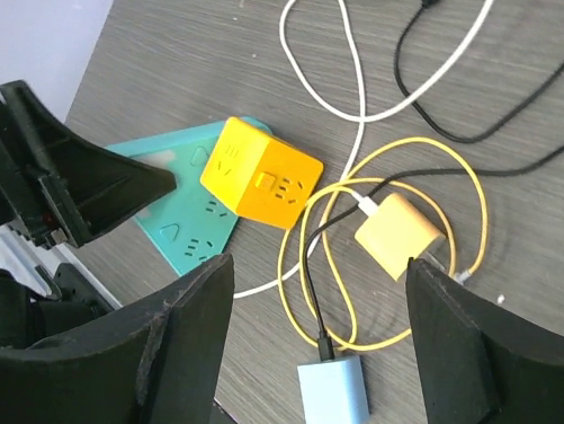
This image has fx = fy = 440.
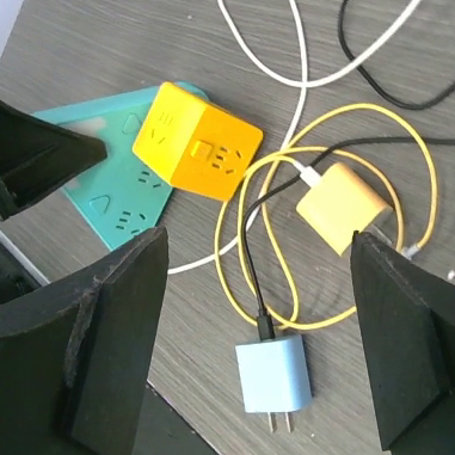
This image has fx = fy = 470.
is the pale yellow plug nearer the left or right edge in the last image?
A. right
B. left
A. right
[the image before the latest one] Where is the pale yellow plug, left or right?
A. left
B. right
B. right
